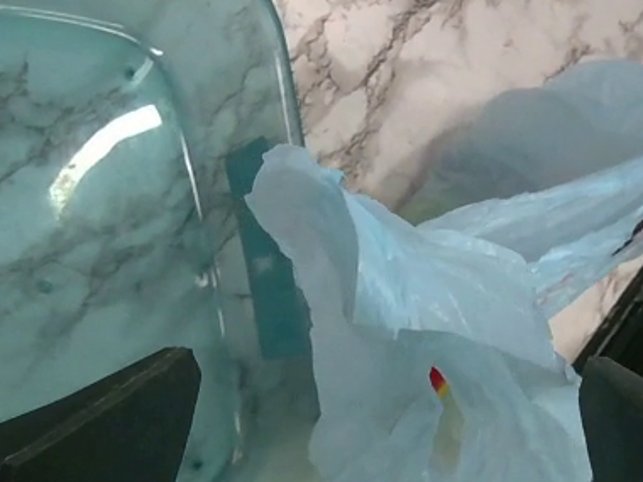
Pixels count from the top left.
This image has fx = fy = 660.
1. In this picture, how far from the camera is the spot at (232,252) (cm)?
Somewhere near 43.1 centimeters.
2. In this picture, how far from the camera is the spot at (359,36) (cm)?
Somewhere near 49.8 centimeters.
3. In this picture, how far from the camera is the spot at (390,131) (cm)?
Somewhere near 50.1 centimeters.
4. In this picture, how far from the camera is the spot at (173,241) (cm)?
Somewhere near 41.5 centimeters.
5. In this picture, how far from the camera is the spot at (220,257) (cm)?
Somewhere near 42.7 centimeters.
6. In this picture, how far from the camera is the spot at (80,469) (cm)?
Somewhere near 10.1 centimeters.
